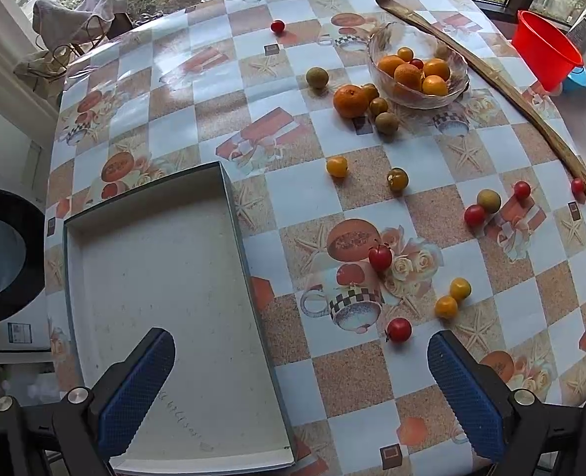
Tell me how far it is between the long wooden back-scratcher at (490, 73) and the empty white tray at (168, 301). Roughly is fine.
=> Roughly 20 inches.
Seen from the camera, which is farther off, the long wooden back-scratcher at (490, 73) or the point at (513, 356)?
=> The long wooden back-scratcher at (490, 73).
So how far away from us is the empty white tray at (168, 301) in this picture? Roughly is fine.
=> Roughly 11 inches.
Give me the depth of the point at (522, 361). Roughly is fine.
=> Roughly 9 inches.
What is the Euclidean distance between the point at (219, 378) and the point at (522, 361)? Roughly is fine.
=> Roughly 12 inches.
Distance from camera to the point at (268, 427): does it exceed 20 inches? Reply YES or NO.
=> NO.
